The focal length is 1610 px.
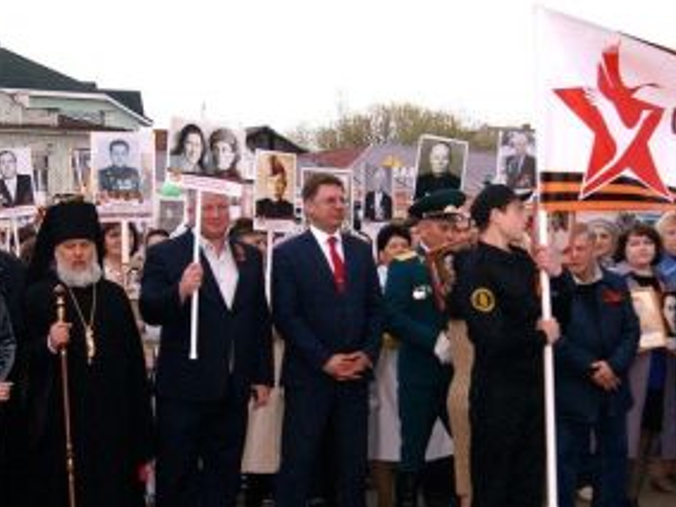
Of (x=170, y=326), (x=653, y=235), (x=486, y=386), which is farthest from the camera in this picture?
(x=653, y=235)

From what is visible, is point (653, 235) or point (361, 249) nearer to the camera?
point (361, 249)

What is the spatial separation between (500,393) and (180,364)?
2.13 metres

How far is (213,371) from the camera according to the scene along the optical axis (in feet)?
29.4

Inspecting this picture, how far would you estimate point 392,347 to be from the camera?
1096cm

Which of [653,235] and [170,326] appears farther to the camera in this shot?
[653,235]

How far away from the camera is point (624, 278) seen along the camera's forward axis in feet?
34.0

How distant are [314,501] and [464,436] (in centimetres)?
234

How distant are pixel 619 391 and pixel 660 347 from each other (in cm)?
81

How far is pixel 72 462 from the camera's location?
8482 mm

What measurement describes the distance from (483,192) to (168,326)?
2220 mm

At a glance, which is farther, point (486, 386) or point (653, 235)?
point (653, 235)

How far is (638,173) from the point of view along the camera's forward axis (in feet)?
29.7

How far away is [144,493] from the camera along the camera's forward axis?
10.4 meters

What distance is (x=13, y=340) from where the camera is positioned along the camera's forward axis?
27.6ft

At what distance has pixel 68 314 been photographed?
866 cm

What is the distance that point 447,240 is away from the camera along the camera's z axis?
10142 mm

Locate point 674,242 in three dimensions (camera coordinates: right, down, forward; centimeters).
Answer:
(255, -8, 1216)

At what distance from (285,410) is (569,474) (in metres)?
2.06

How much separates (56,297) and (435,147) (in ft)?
23.5

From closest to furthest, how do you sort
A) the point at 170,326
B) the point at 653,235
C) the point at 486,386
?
the point at 486,386
the point at 170,326
the point at 653,235

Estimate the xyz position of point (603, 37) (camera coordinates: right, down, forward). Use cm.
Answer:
(149, -121, 910)

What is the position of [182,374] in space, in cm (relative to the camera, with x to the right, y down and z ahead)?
(-86, 67, 894)
